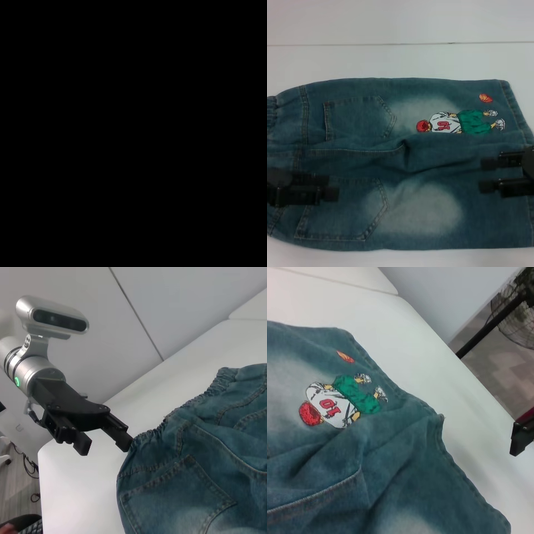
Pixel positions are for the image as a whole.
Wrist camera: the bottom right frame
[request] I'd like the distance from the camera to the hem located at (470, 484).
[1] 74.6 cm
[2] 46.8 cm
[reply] [2]
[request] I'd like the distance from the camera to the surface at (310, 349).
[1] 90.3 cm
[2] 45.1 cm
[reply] [2]
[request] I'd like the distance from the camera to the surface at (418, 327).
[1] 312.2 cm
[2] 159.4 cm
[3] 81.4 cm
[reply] [3]
